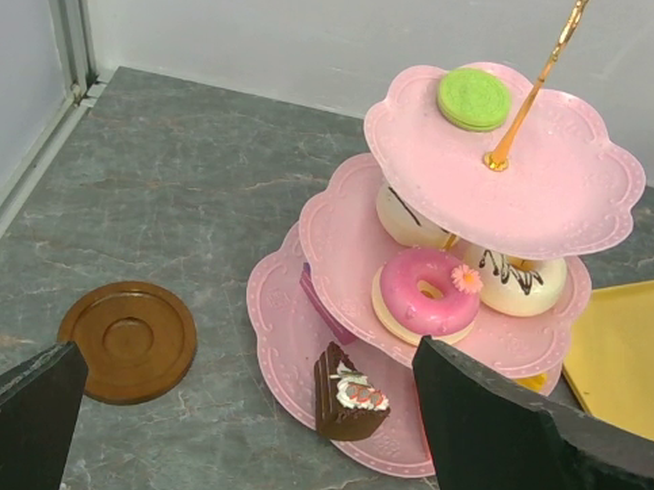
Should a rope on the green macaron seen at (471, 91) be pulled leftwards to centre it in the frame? yes
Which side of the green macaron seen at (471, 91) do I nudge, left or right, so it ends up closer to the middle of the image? right
